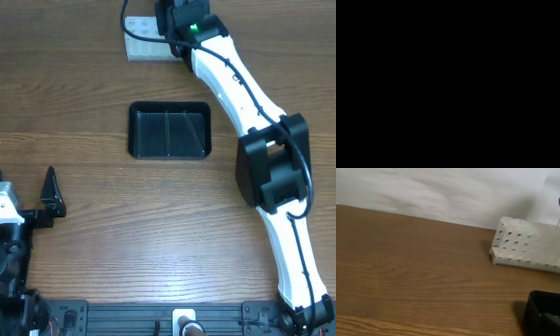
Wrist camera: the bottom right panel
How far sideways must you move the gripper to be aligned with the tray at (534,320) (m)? Right 0.143 m
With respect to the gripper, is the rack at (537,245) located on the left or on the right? Right
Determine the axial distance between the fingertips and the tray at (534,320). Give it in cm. About 17.3 cm
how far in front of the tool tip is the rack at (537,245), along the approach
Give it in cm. About 36.2 cm
